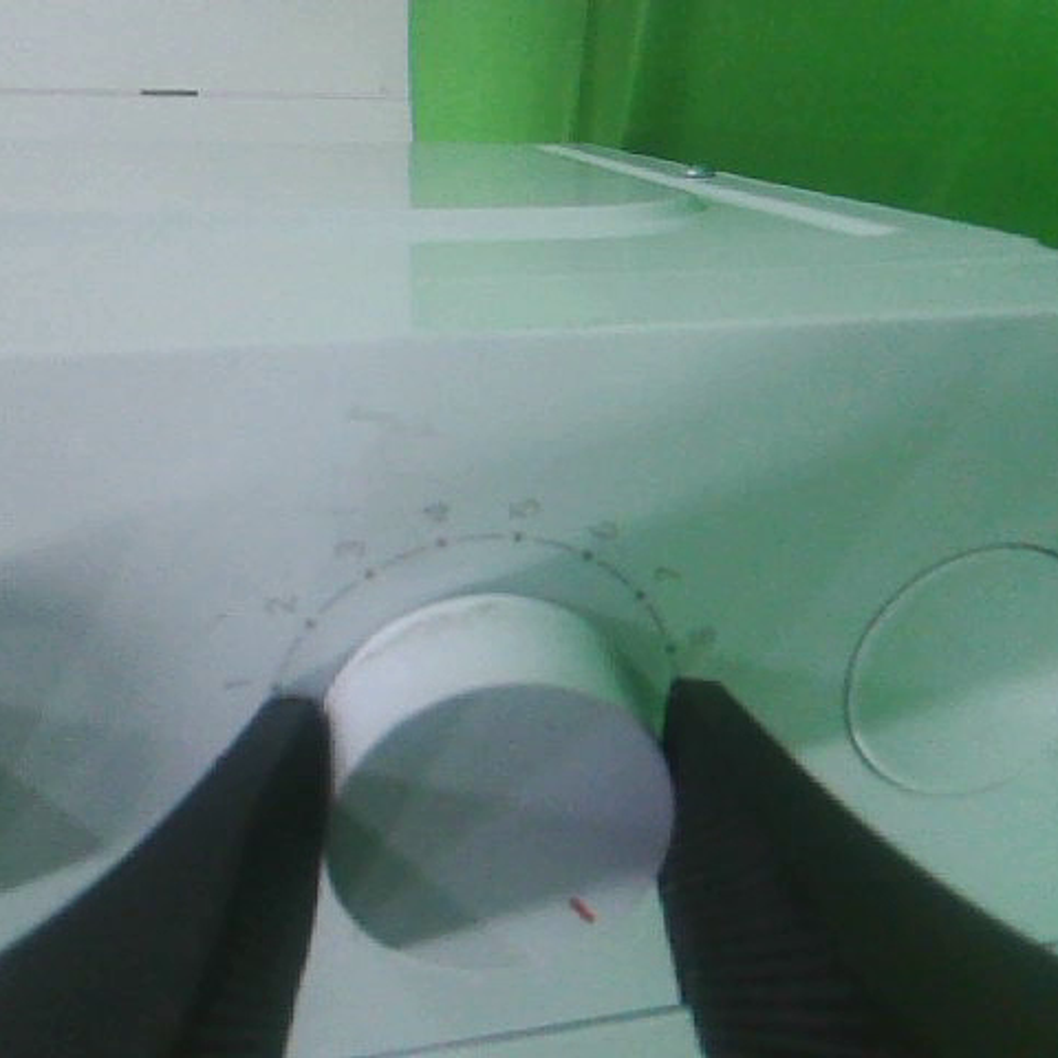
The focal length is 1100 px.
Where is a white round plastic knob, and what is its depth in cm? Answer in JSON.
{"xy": [497, 761], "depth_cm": 10.6}
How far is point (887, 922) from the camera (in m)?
0.08
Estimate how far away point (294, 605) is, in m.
0.11
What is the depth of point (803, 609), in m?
0.13
